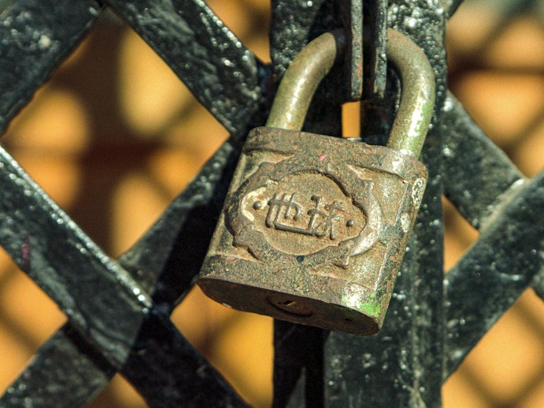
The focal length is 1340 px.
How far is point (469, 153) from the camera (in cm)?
40.1
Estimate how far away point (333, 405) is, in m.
0.385
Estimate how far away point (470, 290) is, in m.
0.401
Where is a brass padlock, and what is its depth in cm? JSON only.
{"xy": [322, 204], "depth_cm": 33.0}
